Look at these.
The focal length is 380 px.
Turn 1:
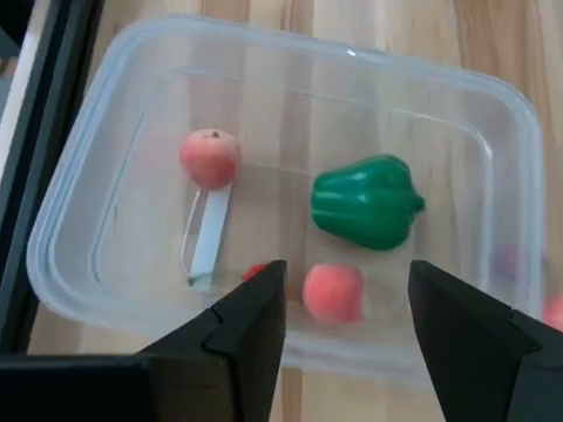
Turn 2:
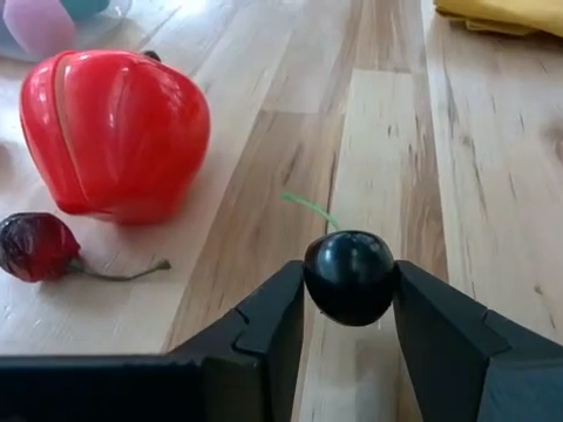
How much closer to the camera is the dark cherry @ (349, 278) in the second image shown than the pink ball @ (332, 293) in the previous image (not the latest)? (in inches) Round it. 3 inches
